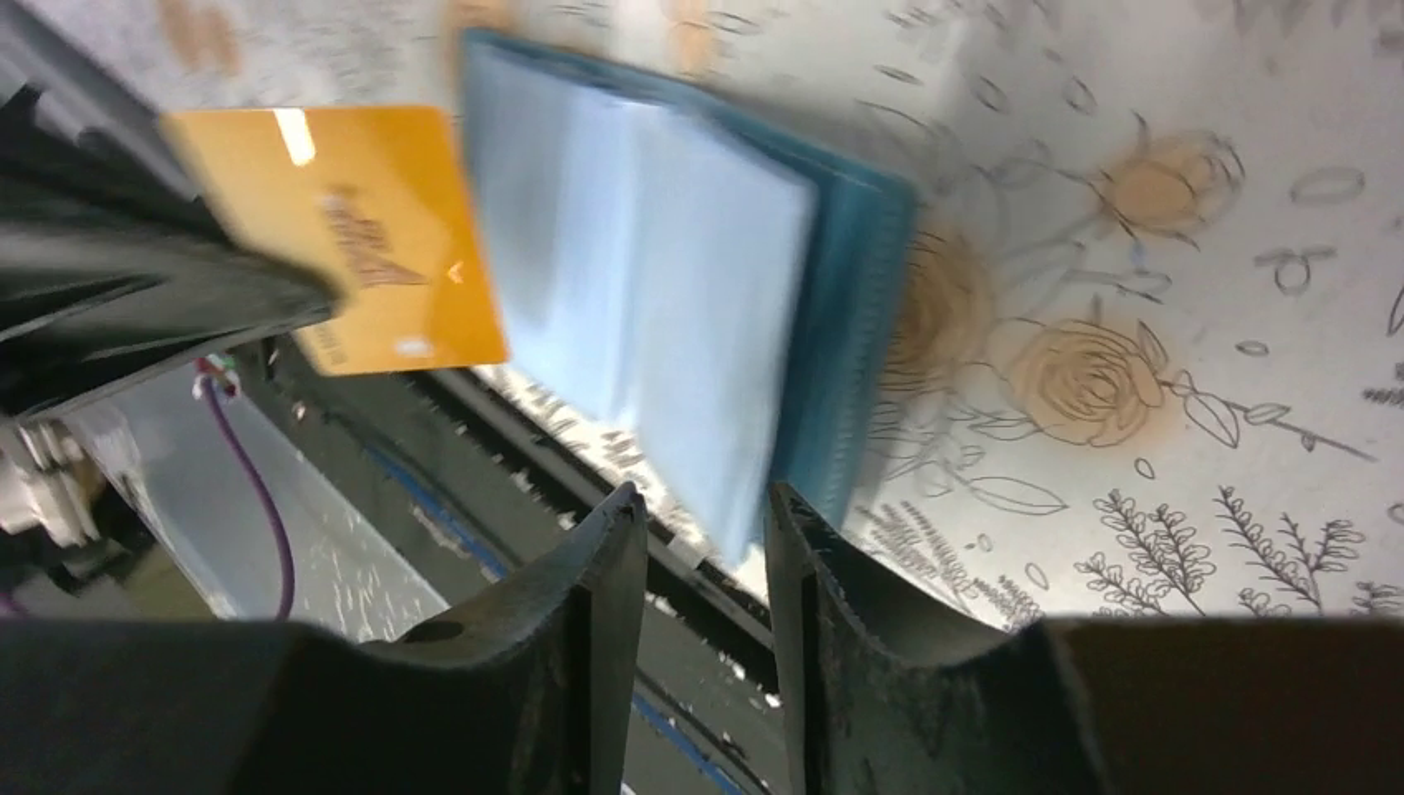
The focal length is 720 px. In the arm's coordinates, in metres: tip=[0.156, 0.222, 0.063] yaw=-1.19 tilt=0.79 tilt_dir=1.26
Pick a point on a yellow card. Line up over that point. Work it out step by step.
Yellow card: pixel (333, 181)
Spot straight below the gripper: (794, 435)
Gap right in the picture ≈ -0.084 m
Gap up in the picture ≈ 0.060 m
Picture right, in the arm's axes = (cos(yaw), sin(yaw)) = (cos(-1.19), sin(-1.19)) = (0.372, -0.928)
Picture up, in the arm's axes = (-sin(yaw), cos(yaw)) = (0.928, 0.372)
Move = gap right * picture right + gap up * picture up = -0.084 * (0.372, -0.928) + 0.060 * (0.928, 0.372) = (0.024, 0.100) m
Target = tip + move = (0.156, 0.222) + (0.024, 0.100) = (0.180, 0.322) m
Distance to move = sqrt(0.024^2 + 0.100^2) = 0.103 m
Lined up before the move (within 0.02 m)? 0.103 >= 0.02, so no
